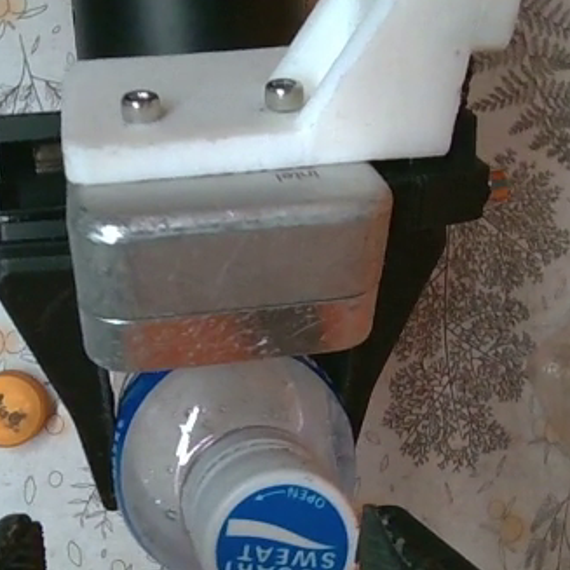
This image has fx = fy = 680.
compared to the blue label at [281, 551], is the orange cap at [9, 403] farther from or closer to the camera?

farther

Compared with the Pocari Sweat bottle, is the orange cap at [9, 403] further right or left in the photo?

left

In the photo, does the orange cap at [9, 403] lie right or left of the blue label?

left

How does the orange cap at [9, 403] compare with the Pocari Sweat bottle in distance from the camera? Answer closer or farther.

farther

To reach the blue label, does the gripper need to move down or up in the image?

down

